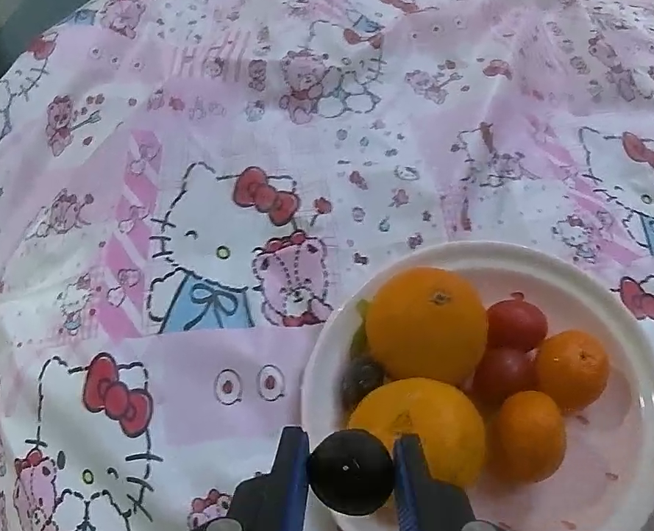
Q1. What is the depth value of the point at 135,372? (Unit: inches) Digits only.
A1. 8.6

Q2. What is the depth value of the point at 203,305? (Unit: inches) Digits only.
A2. 9.7

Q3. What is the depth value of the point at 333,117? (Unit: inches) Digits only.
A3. 13.6

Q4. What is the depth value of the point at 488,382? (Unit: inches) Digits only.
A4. 8.3

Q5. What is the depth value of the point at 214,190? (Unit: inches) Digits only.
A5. 11.8

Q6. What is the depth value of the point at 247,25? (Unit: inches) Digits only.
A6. 16.0

